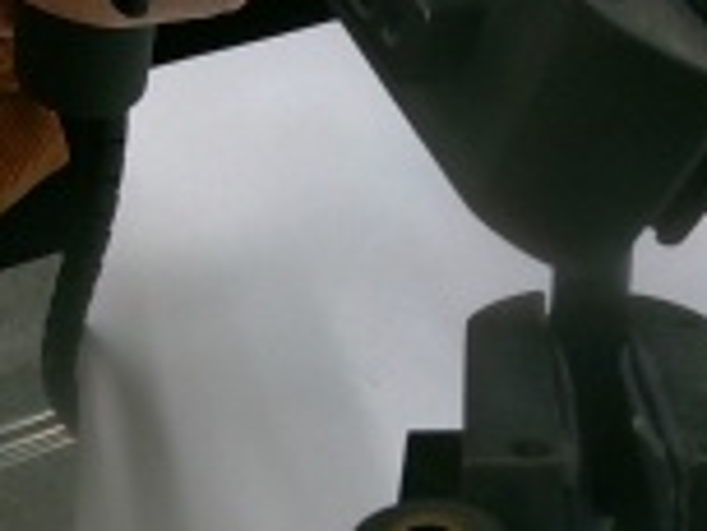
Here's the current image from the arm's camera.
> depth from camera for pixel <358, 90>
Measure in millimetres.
The camera is 429 mm from pixel <358, 90>.
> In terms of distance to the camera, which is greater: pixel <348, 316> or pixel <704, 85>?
Pixel <348, 316> sits farther back.
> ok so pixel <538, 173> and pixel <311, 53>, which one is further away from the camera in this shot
Pixel <311, 53> is further.
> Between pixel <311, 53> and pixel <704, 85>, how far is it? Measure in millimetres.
They're about 418 mm apart.
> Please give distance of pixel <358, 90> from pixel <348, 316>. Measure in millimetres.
Close to 158 mm.
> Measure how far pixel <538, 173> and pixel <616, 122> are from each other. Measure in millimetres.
Close to 8 mm.
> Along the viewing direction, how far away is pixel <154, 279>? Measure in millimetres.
Depth: 345 mm.
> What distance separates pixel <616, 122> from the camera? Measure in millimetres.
It's 72 mm away.
